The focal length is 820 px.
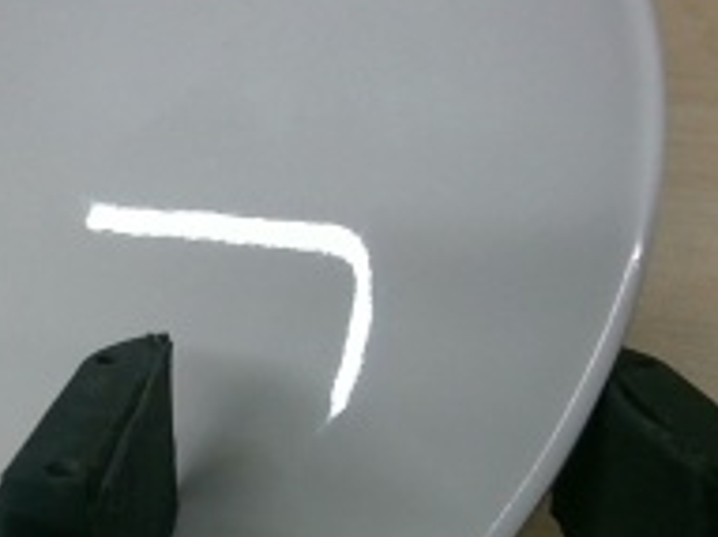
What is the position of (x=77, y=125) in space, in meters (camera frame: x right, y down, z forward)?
(-0.044, -0.022, 0.128)

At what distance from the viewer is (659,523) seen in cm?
7.3

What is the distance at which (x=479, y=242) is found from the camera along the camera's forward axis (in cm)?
9.0

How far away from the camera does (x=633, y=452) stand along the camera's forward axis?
7.7cm

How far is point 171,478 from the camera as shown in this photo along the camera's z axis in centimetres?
8.4

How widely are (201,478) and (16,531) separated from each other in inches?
1.05

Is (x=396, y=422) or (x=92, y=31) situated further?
(x=92, y=31)

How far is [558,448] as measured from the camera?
7.8cm

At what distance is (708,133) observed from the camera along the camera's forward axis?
16.8 centimetres

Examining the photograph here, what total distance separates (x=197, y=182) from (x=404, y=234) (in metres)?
0.033

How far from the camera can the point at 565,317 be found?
8.3cm

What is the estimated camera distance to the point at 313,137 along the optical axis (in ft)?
0.345

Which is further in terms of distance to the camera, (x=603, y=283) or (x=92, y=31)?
(x=92, y=31)

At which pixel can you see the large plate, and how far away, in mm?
(122, 114), 125 mm

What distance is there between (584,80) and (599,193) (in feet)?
0.045

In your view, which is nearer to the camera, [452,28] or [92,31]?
[452,28]

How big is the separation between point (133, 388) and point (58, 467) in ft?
0.046

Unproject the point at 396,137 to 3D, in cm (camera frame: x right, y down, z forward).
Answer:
(0.4, -1.5, 10.0)
